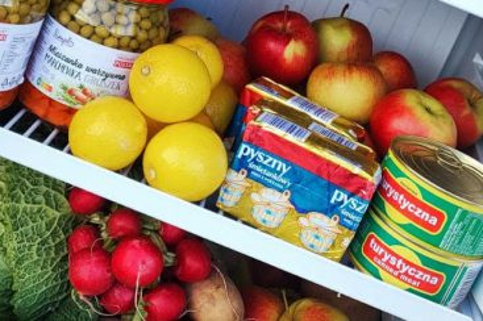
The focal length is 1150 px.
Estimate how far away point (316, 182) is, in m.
0.80
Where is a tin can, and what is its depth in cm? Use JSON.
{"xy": [442, 197], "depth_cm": 77.8}
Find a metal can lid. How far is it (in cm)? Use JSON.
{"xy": [454, 174], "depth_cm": 82.3}
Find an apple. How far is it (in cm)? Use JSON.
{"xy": [411, 119], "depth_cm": 85.8}
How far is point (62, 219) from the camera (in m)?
0.87
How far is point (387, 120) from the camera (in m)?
0.86
